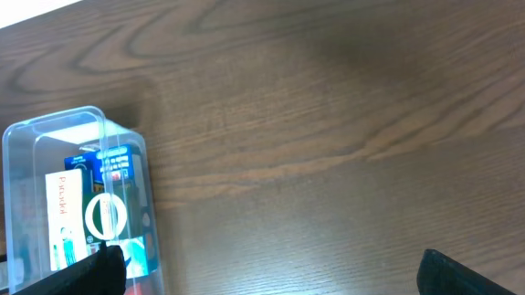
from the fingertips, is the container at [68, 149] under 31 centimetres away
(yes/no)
no

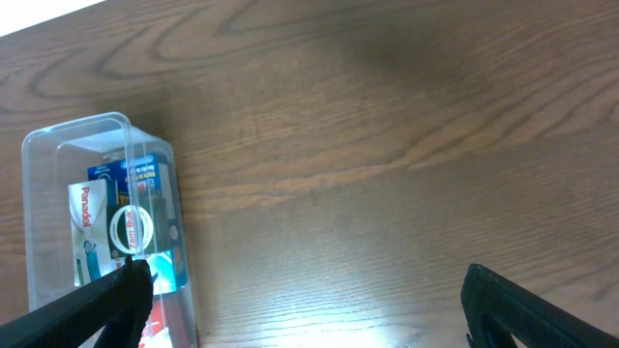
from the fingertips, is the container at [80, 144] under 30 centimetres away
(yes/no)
no

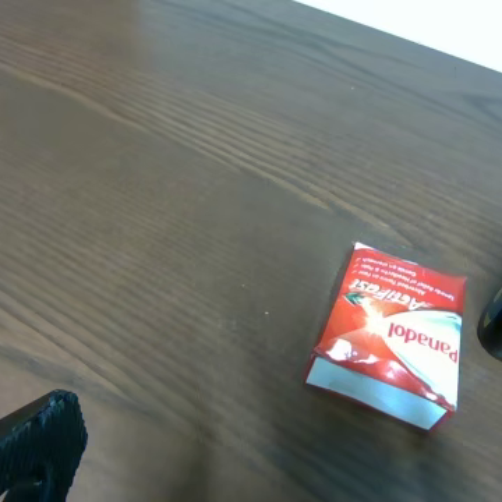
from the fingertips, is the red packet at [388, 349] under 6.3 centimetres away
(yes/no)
no

